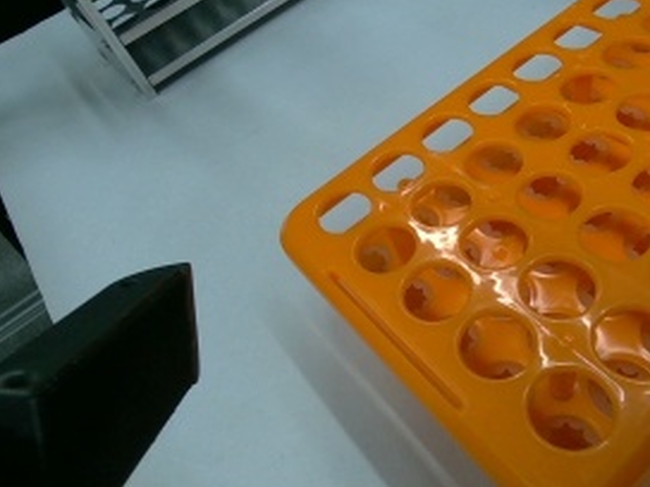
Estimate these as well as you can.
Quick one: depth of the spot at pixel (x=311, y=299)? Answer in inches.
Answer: 8.4 inches or so.
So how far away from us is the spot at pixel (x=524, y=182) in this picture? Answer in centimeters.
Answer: About 15.0 centimeters from the camera.
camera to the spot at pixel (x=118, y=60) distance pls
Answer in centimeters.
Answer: Maybe 35.1 centimeters.
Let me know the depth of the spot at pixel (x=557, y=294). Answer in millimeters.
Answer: Around 128 millimeters.
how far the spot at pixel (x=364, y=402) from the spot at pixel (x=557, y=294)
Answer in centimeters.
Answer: Around 7.9 centimeters, point to point.
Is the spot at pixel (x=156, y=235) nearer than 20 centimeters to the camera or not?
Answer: no
